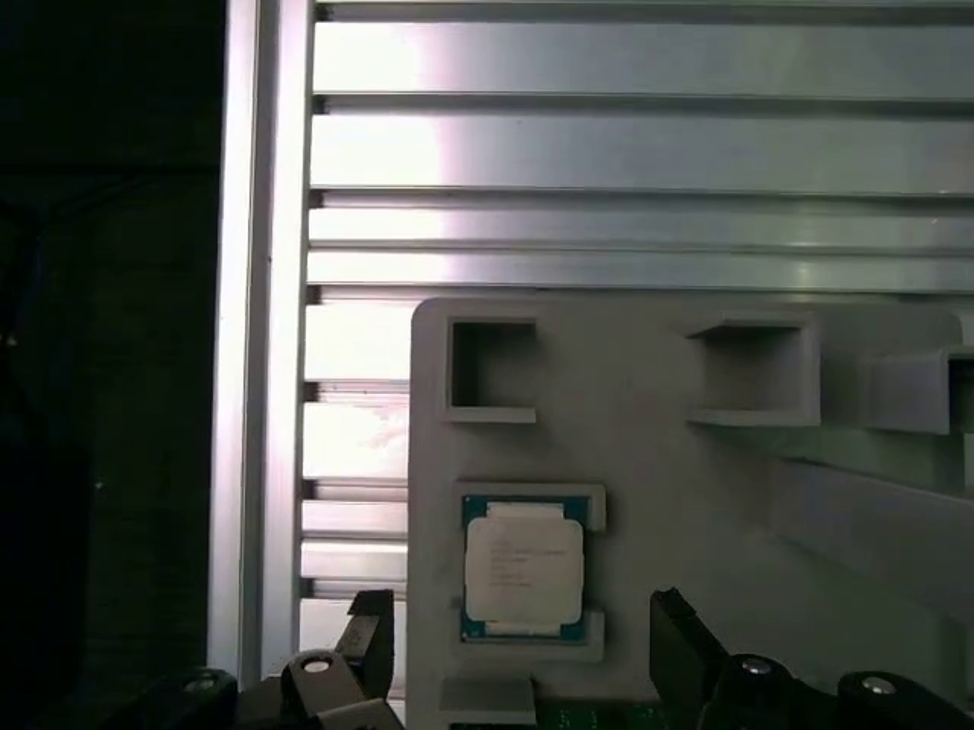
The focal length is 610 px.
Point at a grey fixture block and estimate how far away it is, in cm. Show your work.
Location: (918, 391)
Opposite edges: (919, 353), (919, 432)
Apparent size = 432 - 353 = 79 px
Real size ≈ 2.7 cm
Depth = focal length * real size / apparent size = 610 * 2.7 / 79 = 20.8 cm
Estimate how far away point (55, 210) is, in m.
1.053
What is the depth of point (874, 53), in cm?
24.6
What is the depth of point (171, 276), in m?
1.100
